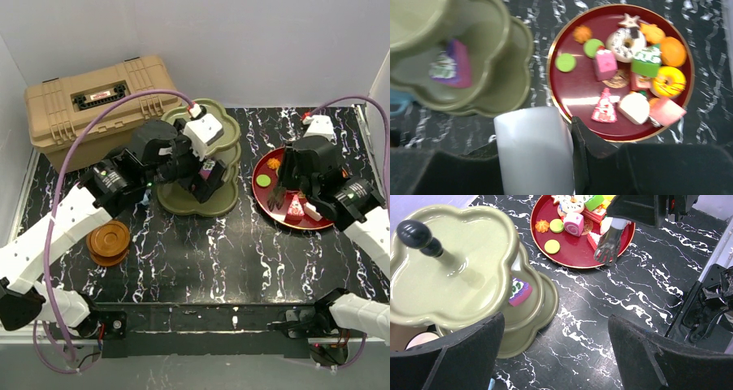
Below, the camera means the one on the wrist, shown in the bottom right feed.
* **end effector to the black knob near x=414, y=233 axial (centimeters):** 7.5
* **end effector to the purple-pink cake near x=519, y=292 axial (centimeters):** 12.1
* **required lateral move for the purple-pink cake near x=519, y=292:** left
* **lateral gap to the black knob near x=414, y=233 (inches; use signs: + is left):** 5.6
